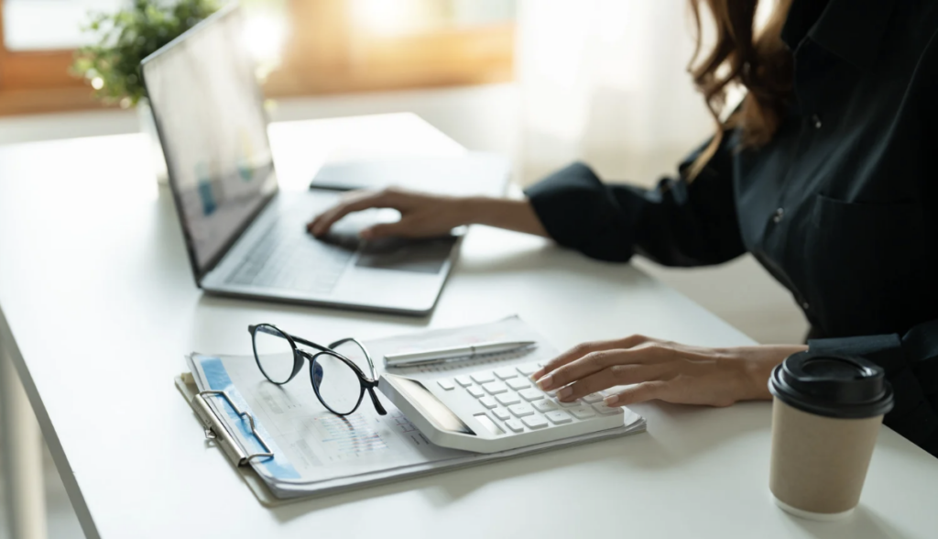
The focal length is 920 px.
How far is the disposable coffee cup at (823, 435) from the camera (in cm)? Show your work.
Edges: (824, 352), (824, 519)
Actual size parallel to the image plane ≈ 11.0 cm
Size in pixels = 519 − 352 = 167 px
Distance = focal length × actual size ÷ size in pixels = 920 × 11.0 ÷ 167 = 60.6 cm
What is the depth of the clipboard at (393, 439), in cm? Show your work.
Edges: (232, 460), (636, 413)
Actual size parallel to the image plane ≈ 30.6 cm
Size in pixels = √((636 − 232)² + (460 − 413)²) = 407 px
Distance = focal length × actual size ÷ size in pixels = 920 × 30.6 ÷ 407 = 69.2 cm
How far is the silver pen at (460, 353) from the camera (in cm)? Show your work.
Edges: (384, 363), (535, 344)
Actual size parallel to the image plane ≈ 14.1 cm
Size in pixels = √((535 − 384)² + (363 − 344)²) = 152 px
Distance = focal length × actual size ÷ size in pixels = 920 × 14.1 ÷ 152 = 85.3 cm
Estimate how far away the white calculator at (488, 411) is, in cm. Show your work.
Edges: (405, 417), (624, 409)
Actual size parallel to the image plane ≈ 17.5 cm
Size in pixels = √((624 − 405)² + (417 − 409)²) = 219 px
Distance = focal length × actual size ÷ size in pixels = 920 × 17.5 ÷ 219 = 73.5 cm
